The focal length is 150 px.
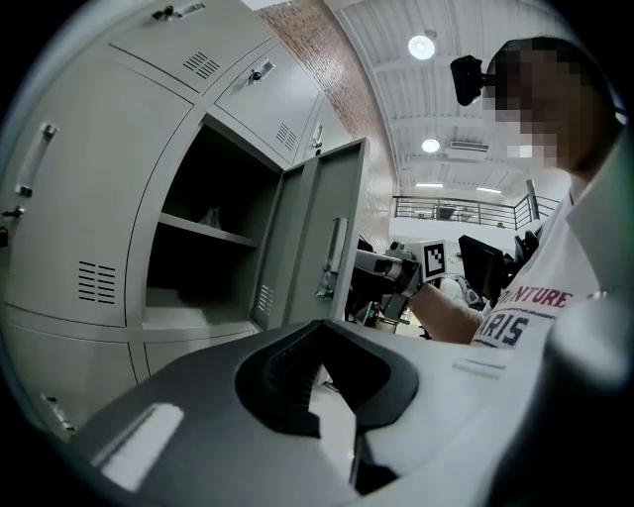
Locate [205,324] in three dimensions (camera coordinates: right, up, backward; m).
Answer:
(-0.240, -0.157, -0.260)

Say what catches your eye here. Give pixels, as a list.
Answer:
- door [332, 238]

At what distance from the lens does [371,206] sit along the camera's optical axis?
2647 millimetres

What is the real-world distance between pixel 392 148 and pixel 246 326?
19.217 feet

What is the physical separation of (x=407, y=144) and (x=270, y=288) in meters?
6.030

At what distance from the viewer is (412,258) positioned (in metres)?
0.212

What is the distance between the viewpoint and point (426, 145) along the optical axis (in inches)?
121.19

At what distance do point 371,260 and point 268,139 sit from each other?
15.26 inches

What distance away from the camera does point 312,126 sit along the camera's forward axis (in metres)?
0.451

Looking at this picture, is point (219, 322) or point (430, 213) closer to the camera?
point (219, 322)

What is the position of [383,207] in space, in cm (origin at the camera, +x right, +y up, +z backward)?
(169.3, 112.3, -352.8)

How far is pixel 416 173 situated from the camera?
4.749 meters

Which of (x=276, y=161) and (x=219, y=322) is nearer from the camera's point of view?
(x=219, y=322)

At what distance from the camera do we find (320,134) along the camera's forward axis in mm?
496

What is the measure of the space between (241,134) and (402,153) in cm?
616.8

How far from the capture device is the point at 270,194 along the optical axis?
1.317 feet

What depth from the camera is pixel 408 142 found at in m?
3.827

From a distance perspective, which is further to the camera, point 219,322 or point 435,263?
point 219,322
